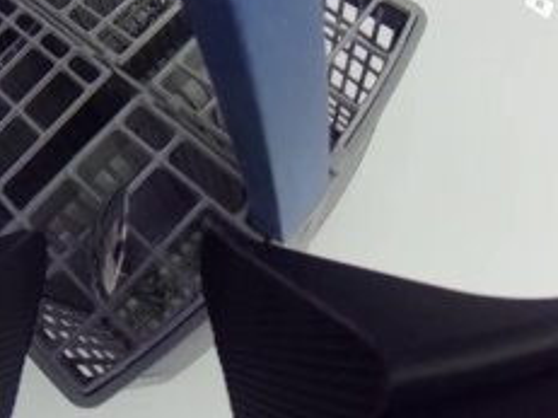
### In this image, which is closer: the utensil at 117,228 or the surface at 32,370?
utensil at 117,228

### If you stretched a string from the utensil at 117,228 straight to the surface at 88,167, how long would it be, in mm? Leave out the unit.
22

### Depth of the surface at 201,402 from the viewer, in mm? Leave out the unit.
240

### From this vantage point, how far off is the surface at 520,199, in mm? Leave out the unit.
267

